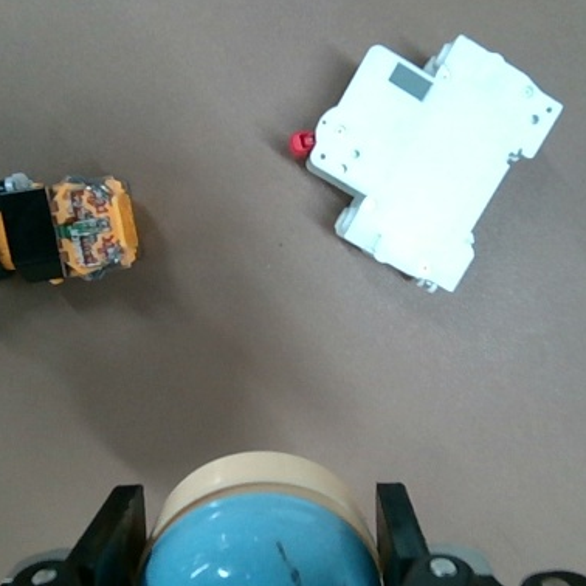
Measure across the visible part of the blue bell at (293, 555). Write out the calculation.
Actual span ≈ 5.3 cm
Edges: (143, 555), (377, 555)
Span in the image = 377 − 143 = 234 px
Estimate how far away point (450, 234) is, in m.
0.204
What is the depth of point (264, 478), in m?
0.141
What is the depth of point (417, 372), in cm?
24.6
